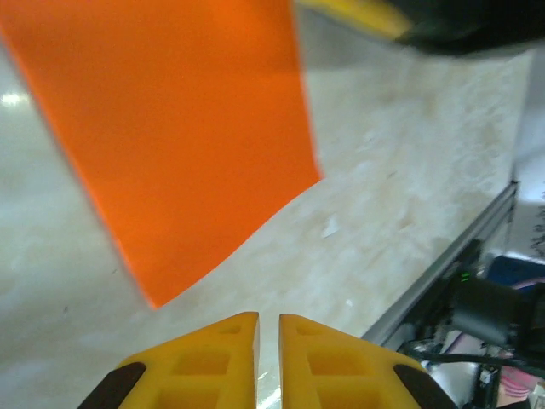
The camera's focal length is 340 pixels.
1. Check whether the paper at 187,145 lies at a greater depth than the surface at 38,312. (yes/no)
Yes.
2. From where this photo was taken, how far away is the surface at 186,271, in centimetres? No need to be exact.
12 cm.
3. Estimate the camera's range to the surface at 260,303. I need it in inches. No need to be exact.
6 in.
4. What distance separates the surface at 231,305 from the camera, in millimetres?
142 mm.
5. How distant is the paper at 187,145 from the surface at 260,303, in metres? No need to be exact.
0.08 m.
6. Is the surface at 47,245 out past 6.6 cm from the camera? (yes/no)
Yes.
